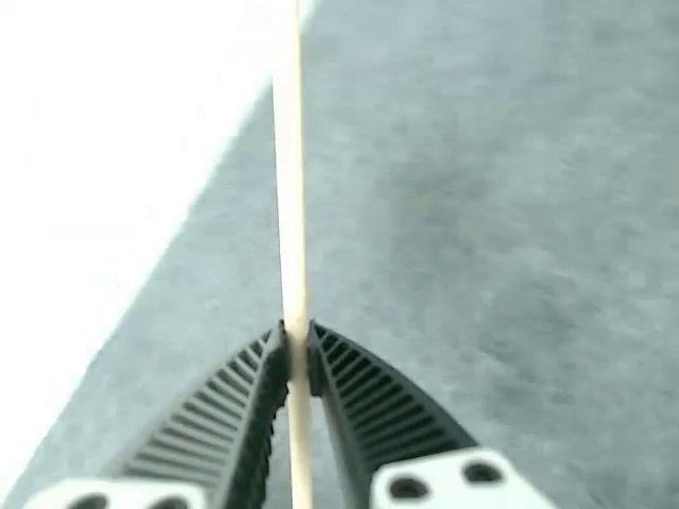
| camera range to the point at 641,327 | 0.275 m |
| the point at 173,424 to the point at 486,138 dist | 0.315 m |
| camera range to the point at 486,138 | 0.348 m |
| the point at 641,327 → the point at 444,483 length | 0.258 m |
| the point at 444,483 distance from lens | 0.071 m |
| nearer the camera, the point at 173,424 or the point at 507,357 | the point at 173,424 |
